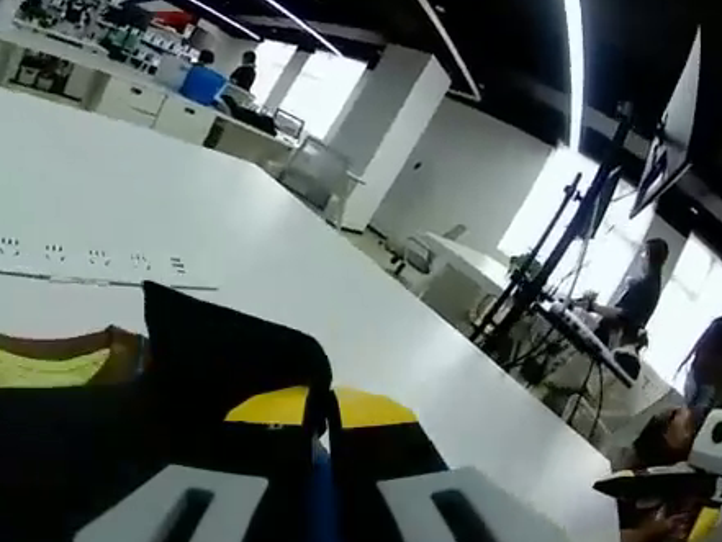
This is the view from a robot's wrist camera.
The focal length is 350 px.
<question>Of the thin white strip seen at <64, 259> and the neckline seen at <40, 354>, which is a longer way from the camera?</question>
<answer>the thin white strip</answer>
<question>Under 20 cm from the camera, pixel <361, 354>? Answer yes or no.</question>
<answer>no</answer>
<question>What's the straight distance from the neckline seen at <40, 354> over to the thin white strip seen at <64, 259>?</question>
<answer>~10.9 cm</answer>
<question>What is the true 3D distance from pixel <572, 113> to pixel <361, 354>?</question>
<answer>~372.7 cm</answer>
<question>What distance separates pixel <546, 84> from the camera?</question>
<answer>~307.3 cm</answer>
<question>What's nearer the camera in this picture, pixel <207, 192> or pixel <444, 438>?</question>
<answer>pixel <444, 438></answer>
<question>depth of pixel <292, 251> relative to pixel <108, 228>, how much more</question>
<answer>~24.2 cm</answer>
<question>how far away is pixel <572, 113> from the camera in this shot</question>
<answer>~283.5 cm</answer>
